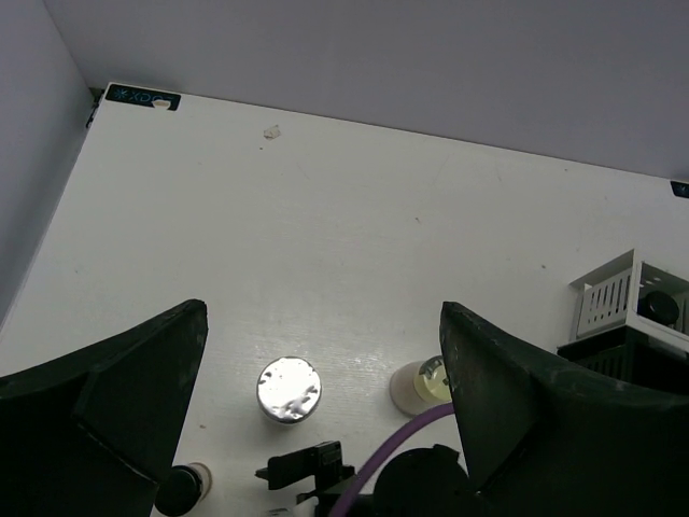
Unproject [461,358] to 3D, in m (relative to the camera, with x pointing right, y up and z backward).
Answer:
(0.036, -0.028, -0.123)

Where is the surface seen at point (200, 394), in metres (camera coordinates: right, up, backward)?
(-0.162, -0.158, -0.503)

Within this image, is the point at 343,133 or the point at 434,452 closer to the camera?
the point at 434,452

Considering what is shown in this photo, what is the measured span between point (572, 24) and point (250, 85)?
449 millimetres

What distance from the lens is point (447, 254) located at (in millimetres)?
629

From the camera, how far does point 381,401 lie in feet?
1.737

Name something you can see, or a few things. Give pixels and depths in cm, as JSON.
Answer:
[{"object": "cream bottle", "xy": [422, 385], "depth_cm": 44.8}]

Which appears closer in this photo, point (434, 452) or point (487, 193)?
point (434, 452)

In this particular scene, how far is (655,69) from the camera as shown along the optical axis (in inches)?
22.31

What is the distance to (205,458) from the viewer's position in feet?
1.565

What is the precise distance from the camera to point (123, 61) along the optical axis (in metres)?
0.633

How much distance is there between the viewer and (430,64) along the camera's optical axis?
1.944 feet

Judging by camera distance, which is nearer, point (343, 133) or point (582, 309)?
point (582, 309)

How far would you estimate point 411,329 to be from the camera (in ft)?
1.883

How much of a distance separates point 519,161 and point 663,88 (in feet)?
0.692

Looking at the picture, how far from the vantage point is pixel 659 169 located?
74.5 cm

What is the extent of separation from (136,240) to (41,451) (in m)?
0.553

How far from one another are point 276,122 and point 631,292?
1.807 ft
